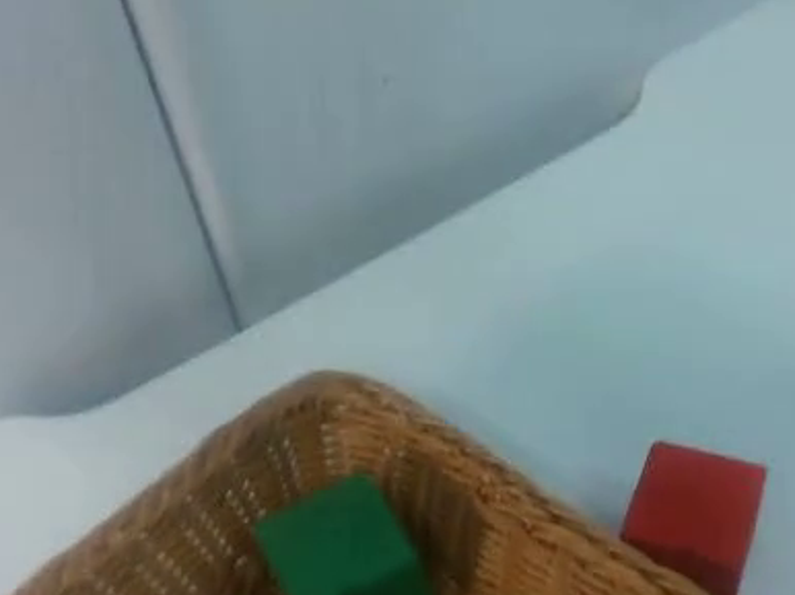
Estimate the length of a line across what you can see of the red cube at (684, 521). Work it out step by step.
Real span ≈ 4.9 cm
Opposite edges: (628, 507), (752, 539)
Span in the image = √((752 - 628)² + (539 - 507)²) = 128 px
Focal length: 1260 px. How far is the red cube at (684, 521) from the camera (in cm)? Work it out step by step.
Depth = focal length × real span / span in the image = 1260 × 4.9 / 128 = 48.2 cm
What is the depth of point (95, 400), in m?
0.639
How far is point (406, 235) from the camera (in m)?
0.714
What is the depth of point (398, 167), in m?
0.677
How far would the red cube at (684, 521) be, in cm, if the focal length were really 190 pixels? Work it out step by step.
Depth = focal length × real span / span in the image = 190 × 4.9 / 128 = 7.3 cm
